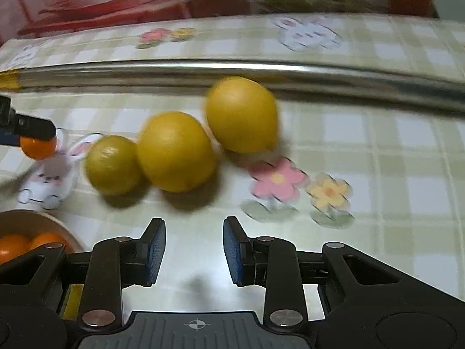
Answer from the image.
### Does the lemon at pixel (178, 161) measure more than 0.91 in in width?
Yep

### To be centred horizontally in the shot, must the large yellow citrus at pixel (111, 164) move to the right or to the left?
Right

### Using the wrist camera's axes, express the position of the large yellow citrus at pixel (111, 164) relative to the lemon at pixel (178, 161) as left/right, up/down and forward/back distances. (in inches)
Left: 2.2 in, down: 0.1 in and forward: 0.7 in

